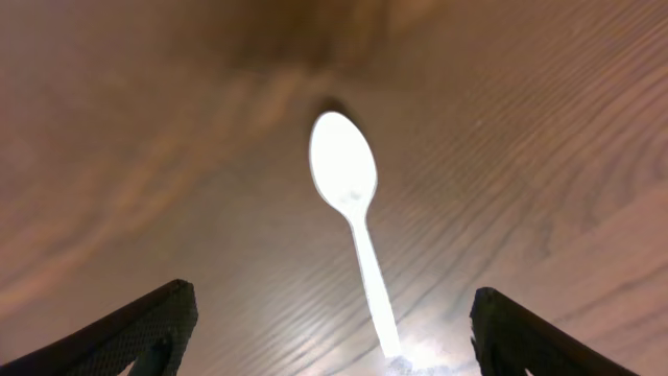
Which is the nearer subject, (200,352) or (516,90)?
(516,90)

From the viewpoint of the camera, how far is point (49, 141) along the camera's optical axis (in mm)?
217

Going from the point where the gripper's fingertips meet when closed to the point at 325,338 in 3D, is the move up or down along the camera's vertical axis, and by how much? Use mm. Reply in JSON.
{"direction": "down", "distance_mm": 69}

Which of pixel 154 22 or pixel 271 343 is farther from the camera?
pixel 271 343

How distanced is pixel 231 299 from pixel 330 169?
0.111m

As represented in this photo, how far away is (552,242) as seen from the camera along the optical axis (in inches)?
8.71

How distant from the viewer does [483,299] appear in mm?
89

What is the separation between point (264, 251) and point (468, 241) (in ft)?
0.439

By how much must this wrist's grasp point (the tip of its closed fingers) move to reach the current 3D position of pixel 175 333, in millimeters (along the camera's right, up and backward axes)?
(-40, -3, 8)

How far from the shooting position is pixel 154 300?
81 mm

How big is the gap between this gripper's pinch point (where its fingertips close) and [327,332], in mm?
150

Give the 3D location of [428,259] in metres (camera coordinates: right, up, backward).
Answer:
(0.064, -0.048, -0.223)

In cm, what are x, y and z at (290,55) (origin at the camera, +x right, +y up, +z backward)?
(-2.5, 8.1, -20.9)

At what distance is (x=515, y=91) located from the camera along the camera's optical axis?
0.690ft

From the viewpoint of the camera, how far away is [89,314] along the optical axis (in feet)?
0.757

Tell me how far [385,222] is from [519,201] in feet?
0.287

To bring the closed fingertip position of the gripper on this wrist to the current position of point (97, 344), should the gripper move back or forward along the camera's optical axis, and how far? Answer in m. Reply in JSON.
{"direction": "back", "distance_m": 0.032}

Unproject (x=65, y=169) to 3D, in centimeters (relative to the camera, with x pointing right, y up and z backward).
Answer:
(-17.4, 1.1, -21.9)

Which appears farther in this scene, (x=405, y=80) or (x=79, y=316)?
(x=79, y=316)

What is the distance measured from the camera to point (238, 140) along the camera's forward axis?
0.216 metres

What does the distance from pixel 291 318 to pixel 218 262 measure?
6.2 cm

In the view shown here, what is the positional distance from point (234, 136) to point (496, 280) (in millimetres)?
196

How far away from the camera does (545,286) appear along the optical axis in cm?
22.5

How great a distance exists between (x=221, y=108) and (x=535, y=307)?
0.806ft

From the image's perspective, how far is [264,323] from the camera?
230mm
